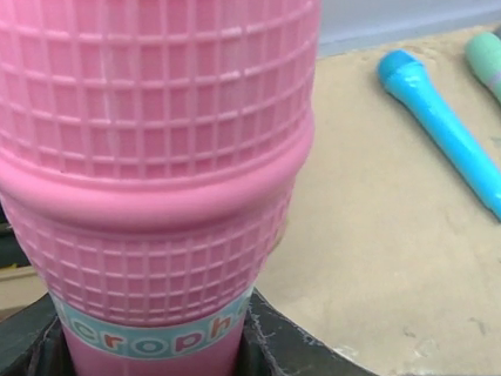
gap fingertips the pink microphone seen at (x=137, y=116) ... 94 mm
